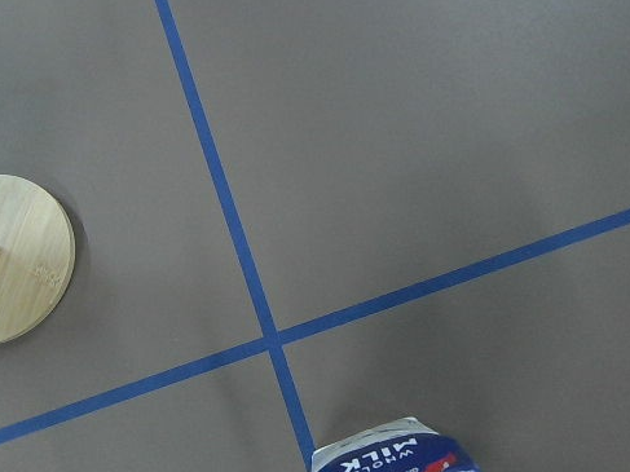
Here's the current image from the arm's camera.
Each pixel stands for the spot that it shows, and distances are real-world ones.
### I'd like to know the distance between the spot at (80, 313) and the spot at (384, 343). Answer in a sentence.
The actual distance between the spot at (80, 313) and the spot at (384, 343) is close to 22.4 centimetres.

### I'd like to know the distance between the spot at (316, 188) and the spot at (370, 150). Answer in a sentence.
The actual distance between the spot at (316, 188) and the spot at (370, 150) is close to 5.1 centimetres.

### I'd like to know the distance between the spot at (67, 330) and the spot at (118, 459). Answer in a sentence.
The actual distance between the spot at (67, 330) and the spot at (118, 459) is close to 10.0 centimetres.

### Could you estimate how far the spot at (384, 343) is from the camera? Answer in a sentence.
The distance between the lens and the spot at (384, 343) is 43.0 centimetres.

